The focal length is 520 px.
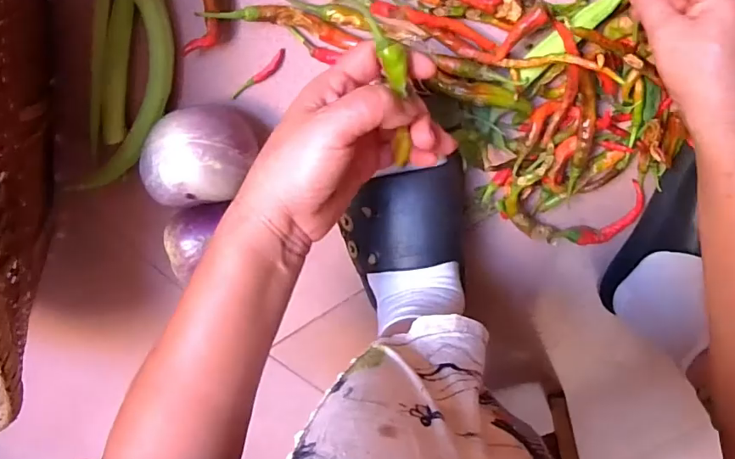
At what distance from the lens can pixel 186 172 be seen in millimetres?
349

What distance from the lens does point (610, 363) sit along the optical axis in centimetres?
193.8

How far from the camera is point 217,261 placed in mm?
273

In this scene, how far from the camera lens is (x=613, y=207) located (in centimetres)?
48.3

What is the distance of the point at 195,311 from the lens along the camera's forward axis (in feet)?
0.884

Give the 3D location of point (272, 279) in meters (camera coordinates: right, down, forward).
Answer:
(-0.053, 0.026, 0.287)

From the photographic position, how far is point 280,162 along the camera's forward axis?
269mm

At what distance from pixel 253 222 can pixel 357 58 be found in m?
0.109

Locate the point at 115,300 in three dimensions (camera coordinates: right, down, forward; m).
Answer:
(-0.269, 0.063, 0.503)

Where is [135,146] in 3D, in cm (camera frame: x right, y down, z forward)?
(-18.4, -6.8, 37.8)

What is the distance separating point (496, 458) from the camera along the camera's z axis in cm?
17.4

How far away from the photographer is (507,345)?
0.661 meters

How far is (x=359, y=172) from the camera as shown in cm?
31.9

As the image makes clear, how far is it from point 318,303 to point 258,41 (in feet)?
0.855
